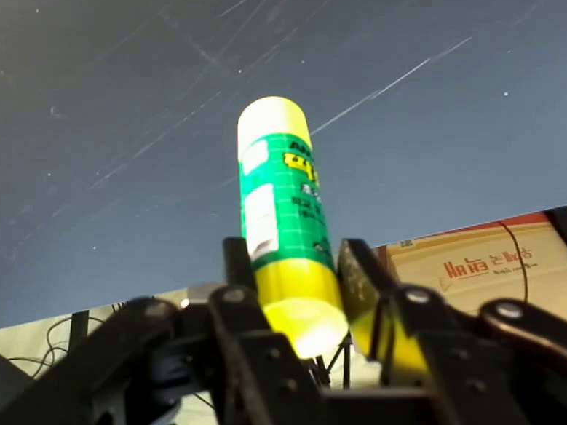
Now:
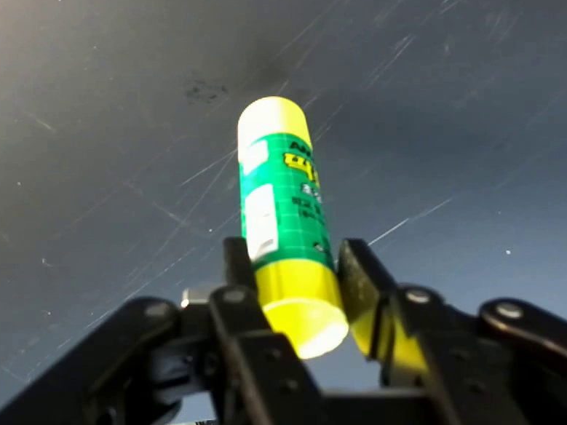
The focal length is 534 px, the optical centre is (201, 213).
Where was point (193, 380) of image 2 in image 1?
on the gripper
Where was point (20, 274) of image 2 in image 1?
[22, 128]
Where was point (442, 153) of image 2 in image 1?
out of view
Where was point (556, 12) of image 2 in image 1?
out of view
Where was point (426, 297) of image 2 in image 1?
on the gripper
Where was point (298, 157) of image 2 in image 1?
moved
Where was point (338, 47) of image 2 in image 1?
out of view
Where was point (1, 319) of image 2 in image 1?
out of view
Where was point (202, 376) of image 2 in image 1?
on the gripper
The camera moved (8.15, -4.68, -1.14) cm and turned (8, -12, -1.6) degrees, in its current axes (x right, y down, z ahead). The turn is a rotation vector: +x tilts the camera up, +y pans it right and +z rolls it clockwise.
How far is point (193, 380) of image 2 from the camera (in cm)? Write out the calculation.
Same point in image 1: it moves with the camera, so can't triangulate
Depth by eye ~ 12.1 cm
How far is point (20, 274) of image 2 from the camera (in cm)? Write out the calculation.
Same point in image 1: (22, 128)
Lens distortion: small
Without the rotation = (22, 128) rotated by (-8, 12, 1.6) degrees = (143, 202)
Parallax in x = 143 - 20 = 123 px
Pixels from centre = 143 - 201 = -58 px
Depth = (focal length * move right - pixels from centre * move ahead) / parallax = (534 * 8.15 - (-58) * (-1.14)) / 123 = (4352.1 - 66.12) / 123 = 4285.98 / 123 = 34.8 cm
